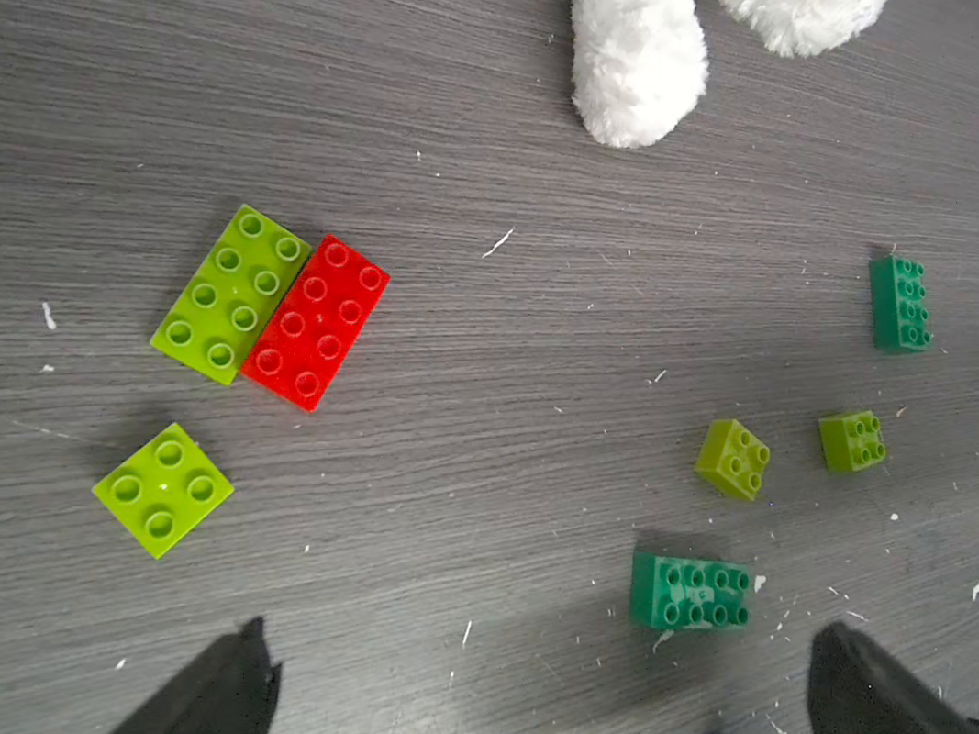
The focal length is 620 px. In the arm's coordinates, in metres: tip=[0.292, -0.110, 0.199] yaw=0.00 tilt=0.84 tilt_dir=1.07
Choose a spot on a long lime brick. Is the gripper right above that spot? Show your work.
Long lime brick: at (231, 294)
Going straight down, the gripper lands at: (320, 553)
Error right in the image ≈ -0.043 m
Error up in the image ≈ 0.095 m
Image right, in the arm's axes = (cos(yaw), sin(yaw)) = (cos(0.00), sin(0.00)) = (1.000, 0.000)
Image up, in the arm's axes = (-sin(yaw), cos(yaw)) = (0.000, 1.000)
Move = error right × image right + error up × image up = -0.043 × (1.000, 0.000) + 0.095 × (0.000, 1.000) = (-0.043, 0.095) m
New position = tip + move = (0.292, -0.110) + (-0.043, 0.095) = (0.249, -0.015) m
Length of the move = √((-0.043)² + 0.095²) = 0.104 m
Lined up (within 0.02 m)? 0.104 ≥ 0.02, so no
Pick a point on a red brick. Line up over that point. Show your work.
Red brick: at (315, 322)
Going straight down, the gripper lands at: (320, 553)
Error right in the image ≈ -0.012 m
Error up in the image ≈ 0.086 m
Image right, in the arm's axes = (cos(yaw), sin(yaw)) = (cos(0.00), sin(0.00)) = (1.000, 0.000)
Image up, in the arm's axes = (-sin(yaw), cos(yaw)) = (0.000, 1.000)
Move = error right × image right + error up × image up = -0.012 × (1.000, 0.000) + 0.086 × (0.000, 1.000) = (-0.012, 0.086) m
New position = tip + move = (0.292, -0.110) + (-0.012, 0.086) = (0.280, -0.024) m
Length of the move = √((-0.012)² + 0.086²) = 0.087 m
Already lined up (within 0.02 m)? 0.087 ≥ 0.02, so no
